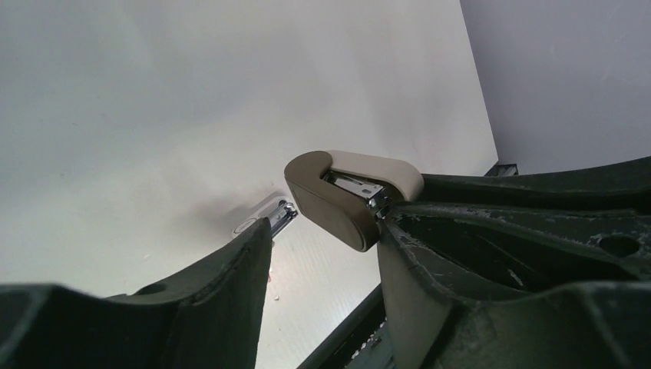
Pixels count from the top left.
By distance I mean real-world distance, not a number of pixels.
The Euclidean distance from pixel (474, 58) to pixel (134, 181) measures 619 mm.
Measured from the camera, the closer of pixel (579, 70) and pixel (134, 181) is pixel (134, 181).
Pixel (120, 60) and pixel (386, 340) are 374 mm apart.
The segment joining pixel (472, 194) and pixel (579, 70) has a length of 564 mm.
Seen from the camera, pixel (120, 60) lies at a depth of 223 mm.
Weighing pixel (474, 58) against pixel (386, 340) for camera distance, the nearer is pixel (386, 340).
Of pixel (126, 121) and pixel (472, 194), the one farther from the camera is pixel (126, 121).
